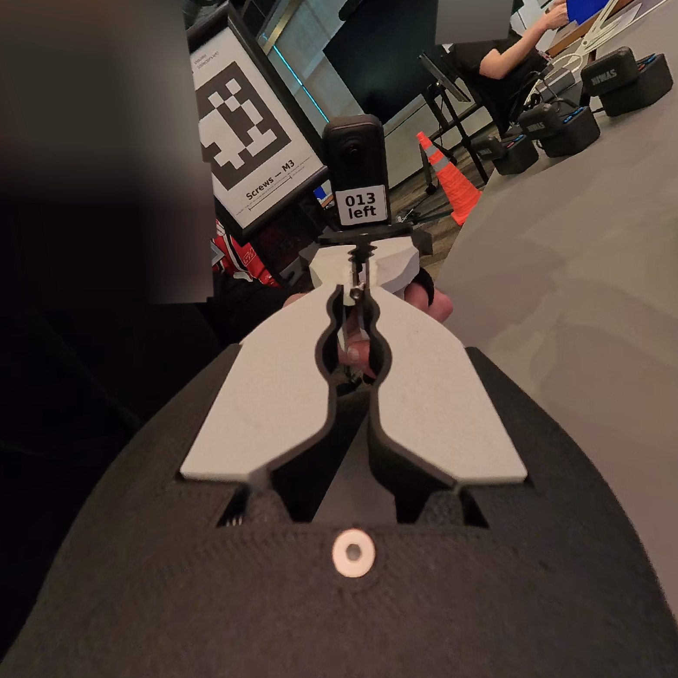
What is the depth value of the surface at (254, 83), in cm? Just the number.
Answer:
57.6
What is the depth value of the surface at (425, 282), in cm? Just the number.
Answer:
21.9
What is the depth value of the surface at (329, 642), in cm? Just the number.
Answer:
4.6
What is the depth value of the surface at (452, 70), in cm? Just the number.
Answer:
174.5
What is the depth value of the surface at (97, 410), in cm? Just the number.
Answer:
26.5
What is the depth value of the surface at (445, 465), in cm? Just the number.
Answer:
6.8
